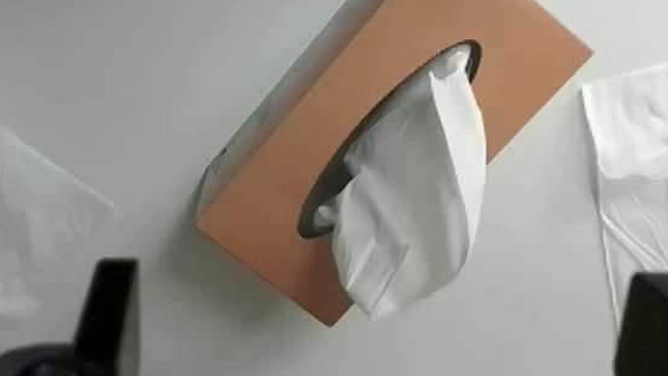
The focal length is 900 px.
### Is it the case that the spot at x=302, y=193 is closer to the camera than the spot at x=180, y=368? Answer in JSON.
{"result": true}

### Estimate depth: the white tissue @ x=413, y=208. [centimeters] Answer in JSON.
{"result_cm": 50.2}

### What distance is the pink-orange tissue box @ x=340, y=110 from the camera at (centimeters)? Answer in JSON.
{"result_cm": 54.7}

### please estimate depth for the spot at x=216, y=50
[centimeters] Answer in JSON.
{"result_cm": 65.8}

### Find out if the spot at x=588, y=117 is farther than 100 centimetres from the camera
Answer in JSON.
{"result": false}

